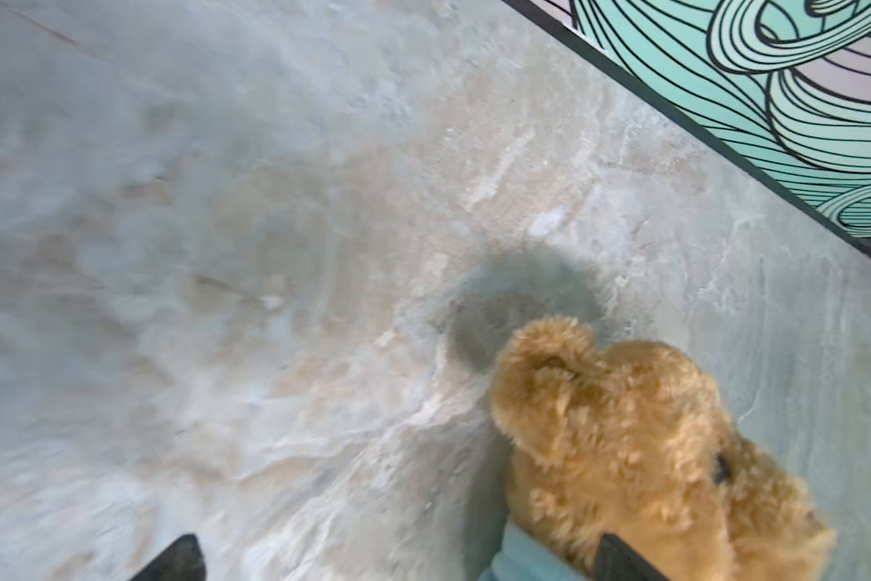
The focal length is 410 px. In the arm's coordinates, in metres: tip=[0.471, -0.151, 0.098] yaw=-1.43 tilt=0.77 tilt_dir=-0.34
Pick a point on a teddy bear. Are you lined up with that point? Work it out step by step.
Teddy bear: at (634, 442)
Spot straight below the gripper: (308, 489)
Gap right in the image ≈ 0.106 m
Gap up in the image ≈ 0.018 m
Image right, in the arm's axes = (cos(yaw), sin(yaw)) = (cos(-1.43), sin(-1.43)) = (0.140, -0.990)
Image up, in the arm's axes = (-sin(yaw), cos(yaw)) = (0.990, 0.140)
Move = gap right · image right + gap up · image up = 0.106 · (0.140, -0.990) + 0.018 · (0.990, 0.140) = (0.033, -0.102) m
Goal = tip + move = (0.471, -0.151) + (0.033, -0.102) = (0.504, -0.253) m
Length of the move = √(0.033² + (-0.102)²) = 0.107 m
Lined up (within 0.02 m)? 0.107 ≥ 0.02, so no
